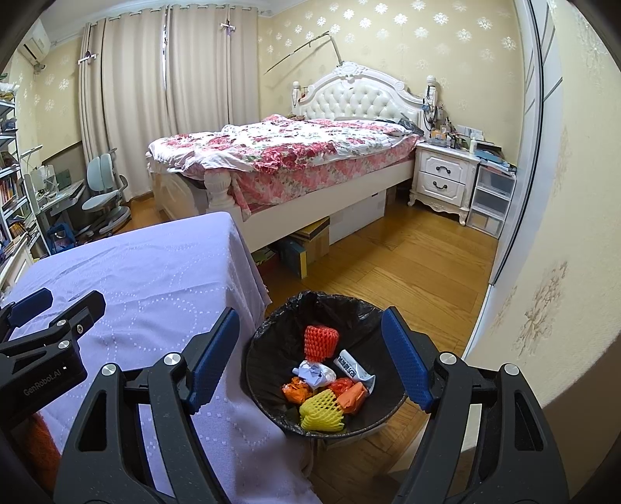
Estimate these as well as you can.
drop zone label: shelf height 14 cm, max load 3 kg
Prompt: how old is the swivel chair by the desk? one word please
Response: unknown

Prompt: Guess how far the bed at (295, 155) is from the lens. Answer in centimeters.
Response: Approx. 91.3 cm

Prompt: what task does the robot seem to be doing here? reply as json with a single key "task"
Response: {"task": "putting trash in a bin"}

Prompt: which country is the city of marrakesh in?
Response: morocco

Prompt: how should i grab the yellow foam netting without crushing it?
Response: pinch it gently with light force

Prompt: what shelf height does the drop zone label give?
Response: 14 cm

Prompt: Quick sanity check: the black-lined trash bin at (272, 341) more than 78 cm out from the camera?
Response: No

